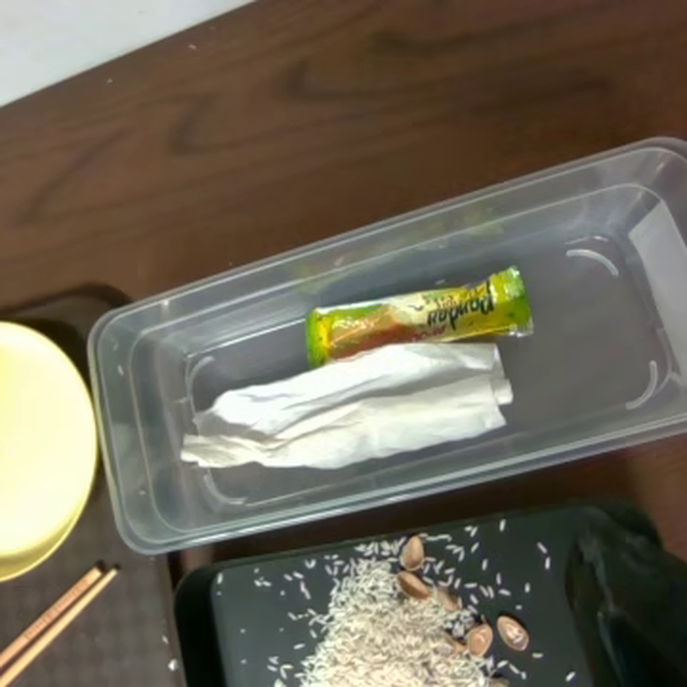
fingertips to the yellow-green wrapper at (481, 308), forward component along the approach axis only (cm)? No need to be exact.
Answer: 27 cm forward.
Is the target, the yellow-green wrapper, left or right of where the fingers are?
Answer: Looks like right.
What's the approach-axis offset to the white napkin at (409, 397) from the fingertips (cm)? No need to be exact.
Answer: 24 cm in the pointing direction.
Would a move to the left bring the gripper in line with the white napkin? Answer yes or no.
Answer: no
